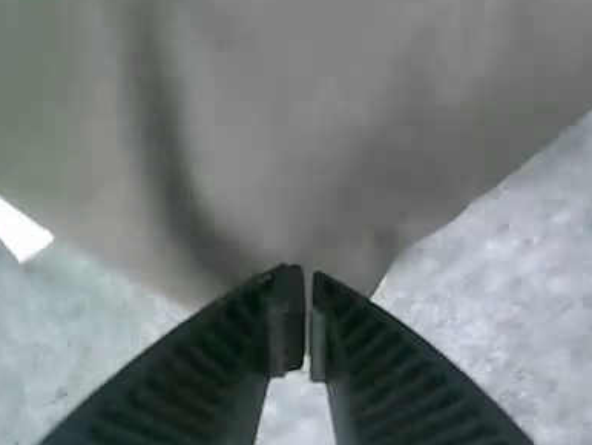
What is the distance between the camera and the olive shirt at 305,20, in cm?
14.7 cm
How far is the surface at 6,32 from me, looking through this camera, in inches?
6.0 in
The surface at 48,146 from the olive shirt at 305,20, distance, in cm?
7.0 cm
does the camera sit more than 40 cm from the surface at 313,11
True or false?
False
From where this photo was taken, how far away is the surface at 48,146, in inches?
6.7 in
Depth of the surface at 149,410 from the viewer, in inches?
3.8 in
